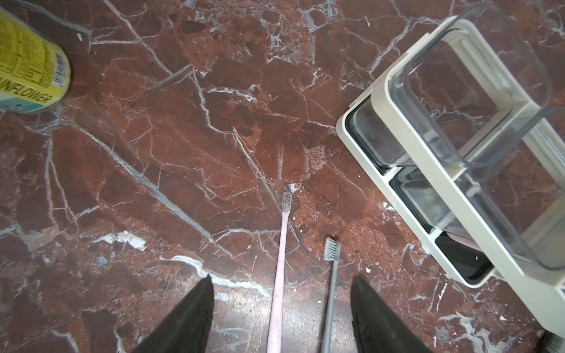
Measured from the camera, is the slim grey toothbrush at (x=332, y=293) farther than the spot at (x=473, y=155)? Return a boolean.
true
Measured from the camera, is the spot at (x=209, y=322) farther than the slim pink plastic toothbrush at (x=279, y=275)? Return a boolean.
false
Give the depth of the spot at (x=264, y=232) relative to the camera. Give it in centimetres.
22.2 centimetres from the camera.
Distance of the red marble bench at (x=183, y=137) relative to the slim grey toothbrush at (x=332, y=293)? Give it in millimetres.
Looks like 229 millimetres.
